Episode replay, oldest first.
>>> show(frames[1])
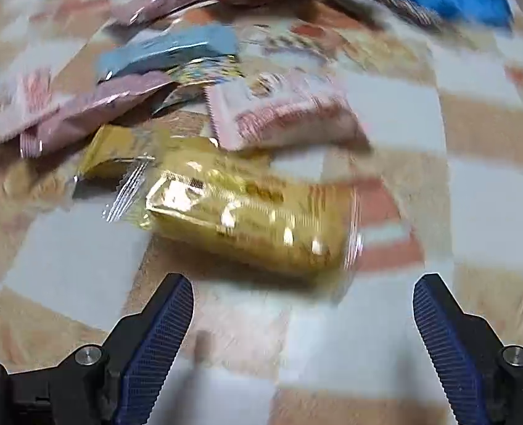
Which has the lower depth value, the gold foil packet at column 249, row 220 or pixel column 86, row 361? Pixel column 86, row 361
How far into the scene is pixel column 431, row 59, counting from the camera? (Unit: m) ~0.239 meters
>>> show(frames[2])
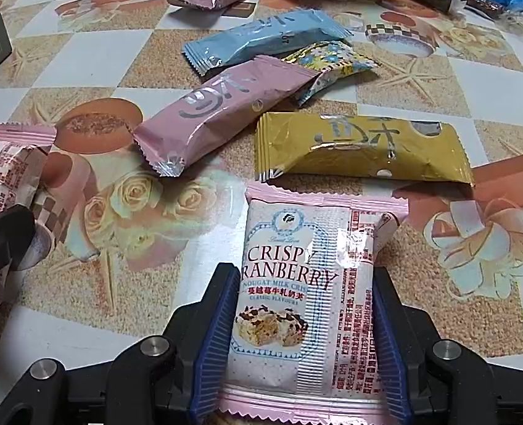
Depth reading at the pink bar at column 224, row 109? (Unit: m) ~0.157 meters
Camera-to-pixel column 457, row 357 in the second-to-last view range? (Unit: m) ~0.078 meters
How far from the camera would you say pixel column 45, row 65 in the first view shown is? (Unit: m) ~0.242 meters
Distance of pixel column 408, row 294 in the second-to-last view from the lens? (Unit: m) ~0.145 meters
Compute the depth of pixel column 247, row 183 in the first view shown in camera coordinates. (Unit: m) ~0.147 meters
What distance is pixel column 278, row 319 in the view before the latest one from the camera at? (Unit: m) ~0.142 meters
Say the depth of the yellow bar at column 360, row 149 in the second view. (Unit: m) ~0.143 meters
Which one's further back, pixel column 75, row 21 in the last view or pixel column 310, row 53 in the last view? Pixel column 75, row 21 in the last view
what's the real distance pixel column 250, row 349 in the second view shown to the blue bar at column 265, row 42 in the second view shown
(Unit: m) ~0.161 meters
